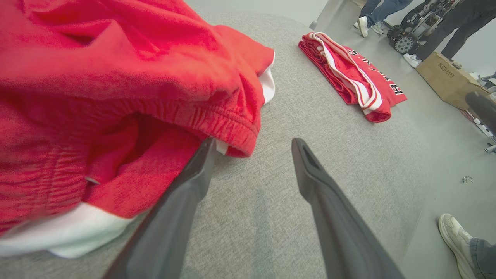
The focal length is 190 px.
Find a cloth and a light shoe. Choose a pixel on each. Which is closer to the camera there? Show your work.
Cloth: at (365, 88), depth ≈ 29.7 cm
Light shoe: at (448, 231), depth ≈ 68.9 cm
Compare the depths: 29.7 < 68.9
Answer: cloth
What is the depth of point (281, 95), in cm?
23.7
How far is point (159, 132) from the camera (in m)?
0.11
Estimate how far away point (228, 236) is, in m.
0.12
